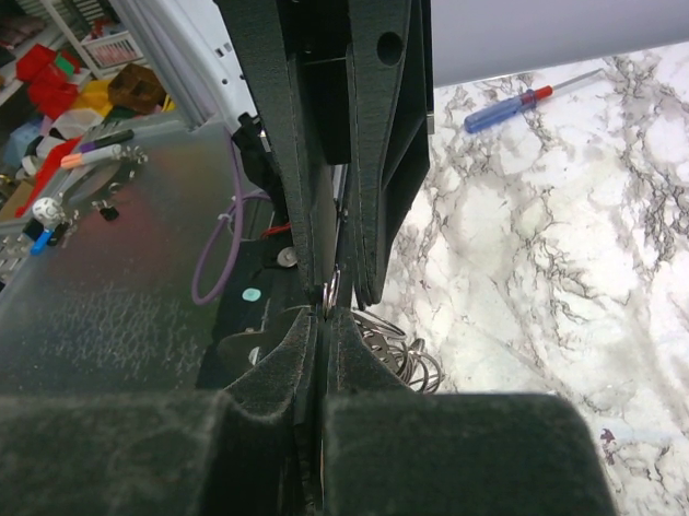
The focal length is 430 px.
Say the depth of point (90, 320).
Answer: about 54 centimeters
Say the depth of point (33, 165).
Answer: about 204 centimeters
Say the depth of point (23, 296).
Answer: about 61 centimeters
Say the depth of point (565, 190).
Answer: about 46 centimeters
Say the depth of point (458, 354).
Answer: about 38 centimeters
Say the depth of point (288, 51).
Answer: about 14 centimeters
